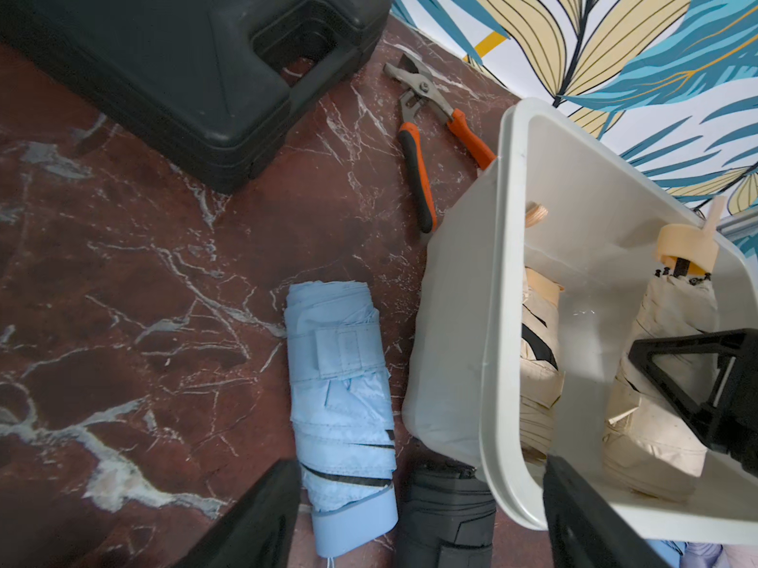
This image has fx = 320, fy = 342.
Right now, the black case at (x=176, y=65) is 237 mm from the gripper tips.
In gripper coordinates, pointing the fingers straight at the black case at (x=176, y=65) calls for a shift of 138 mm left and 111 mm up.
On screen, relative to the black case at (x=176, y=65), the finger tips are lower.
